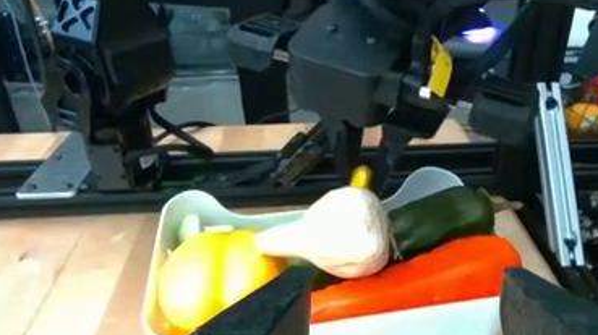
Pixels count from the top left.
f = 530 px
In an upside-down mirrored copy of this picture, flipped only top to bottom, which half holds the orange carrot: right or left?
right
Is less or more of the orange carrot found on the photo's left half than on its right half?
less
